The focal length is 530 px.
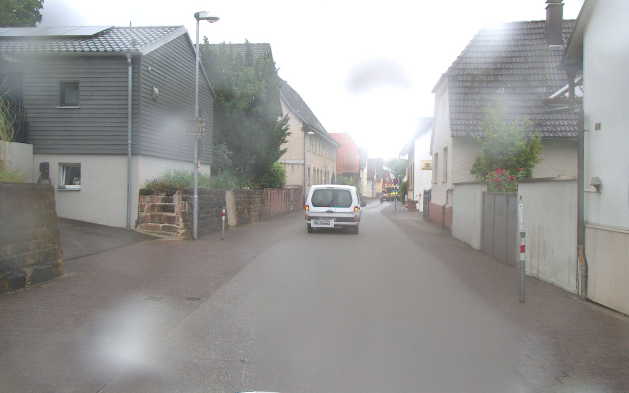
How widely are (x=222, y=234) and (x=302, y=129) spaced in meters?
29.1

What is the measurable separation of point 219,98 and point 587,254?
1930 cm

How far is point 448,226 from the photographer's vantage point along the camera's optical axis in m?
19.7

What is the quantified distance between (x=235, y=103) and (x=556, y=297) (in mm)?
18583

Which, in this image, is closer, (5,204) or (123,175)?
(5,204)

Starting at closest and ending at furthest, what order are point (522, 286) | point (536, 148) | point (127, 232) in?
point (522, 286)
point (127, 232)
point (536, 148)

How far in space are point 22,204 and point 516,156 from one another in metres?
14.2

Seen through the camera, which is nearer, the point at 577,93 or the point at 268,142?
the point at 577,93

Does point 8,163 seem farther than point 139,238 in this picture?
No

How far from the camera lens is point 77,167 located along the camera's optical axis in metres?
16.0

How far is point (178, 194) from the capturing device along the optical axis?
15301mm

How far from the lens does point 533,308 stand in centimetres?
705

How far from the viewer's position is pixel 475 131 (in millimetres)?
19087

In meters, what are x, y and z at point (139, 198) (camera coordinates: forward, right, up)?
(15.62, -5.32, -0.16)

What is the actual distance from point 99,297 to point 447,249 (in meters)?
9.92

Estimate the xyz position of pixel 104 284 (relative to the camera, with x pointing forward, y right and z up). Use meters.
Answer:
(8.20, -3.33, -1.35)

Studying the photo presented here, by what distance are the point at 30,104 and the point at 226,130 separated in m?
9.31

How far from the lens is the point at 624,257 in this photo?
656 cm

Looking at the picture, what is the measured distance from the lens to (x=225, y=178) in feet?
72.7

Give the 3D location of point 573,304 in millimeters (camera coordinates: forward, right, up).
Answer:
(7108, 3412, -1423)

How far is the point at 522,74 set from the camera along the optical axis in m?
20.8

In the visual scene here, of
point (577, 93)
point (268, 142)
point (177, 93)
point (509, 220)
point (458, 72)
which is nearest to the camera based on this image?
point (577, 93)

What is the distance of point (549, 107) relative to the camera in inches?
355
